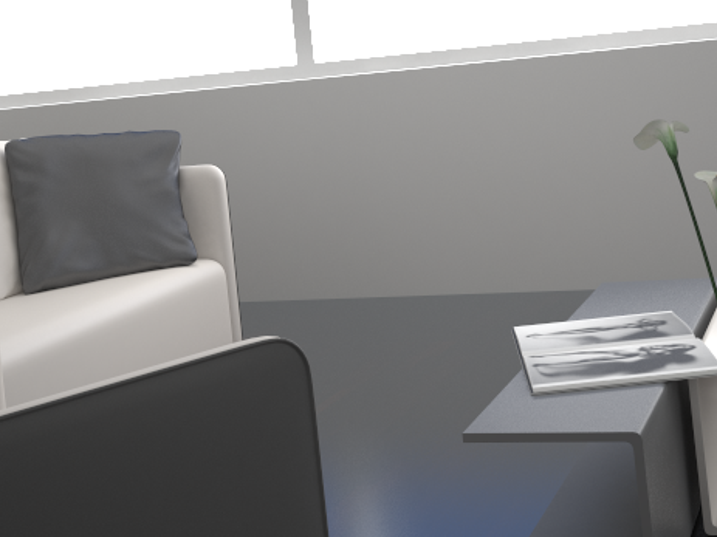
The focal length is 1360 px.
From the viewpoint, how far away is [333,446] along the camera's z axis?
11.5 feet

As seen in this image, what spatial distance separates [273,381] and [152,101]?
424cm

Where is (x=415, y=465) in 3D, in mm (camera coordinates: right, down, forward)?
(134, 444, 3266)

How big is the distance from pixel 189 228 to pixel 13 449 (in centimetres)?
296

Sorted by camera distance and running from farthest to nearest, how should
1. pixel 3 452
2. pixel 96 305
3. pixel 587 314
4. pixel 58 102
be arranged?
pixel 58 102
pixel 96 305
pixel 587 314
pixel 3 452

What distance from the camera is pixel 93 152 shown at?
417 cm

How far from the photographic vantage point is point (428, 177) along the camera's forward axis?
5.23m

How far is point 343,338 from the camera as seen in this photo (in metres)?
4.73

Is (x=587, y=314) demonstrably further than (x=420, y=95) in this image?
No

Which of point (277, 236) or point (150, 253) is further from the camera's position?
point (277, 236)

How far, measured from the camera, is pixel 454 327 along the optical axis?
4.70 meters

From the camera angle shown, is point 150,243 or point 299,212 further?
point 299,212

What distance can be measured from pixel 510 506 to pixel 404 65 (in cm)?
280

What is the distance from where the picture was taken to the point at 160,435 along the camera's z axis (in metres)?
1.45

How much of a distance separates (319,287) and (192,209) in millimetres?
1307

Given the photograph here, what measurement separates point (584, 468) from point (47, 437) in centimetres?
188

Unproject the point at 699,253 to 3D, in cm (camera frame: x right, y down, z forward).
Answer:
(121, -5, 489)

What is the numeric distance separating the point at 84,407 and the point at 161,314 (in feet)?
8.16

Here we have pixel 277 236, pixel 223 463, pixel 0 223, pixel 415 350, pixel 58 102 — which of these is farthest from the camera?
pixel 58 102

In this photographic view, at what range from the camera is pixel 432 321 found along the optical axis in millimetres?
4838

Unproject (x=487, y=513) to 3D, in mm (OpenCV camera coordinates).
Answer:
(264, 489, 2898)

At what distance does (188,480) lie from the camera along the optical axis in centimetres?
147

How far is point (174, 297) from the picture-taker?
3.93 m
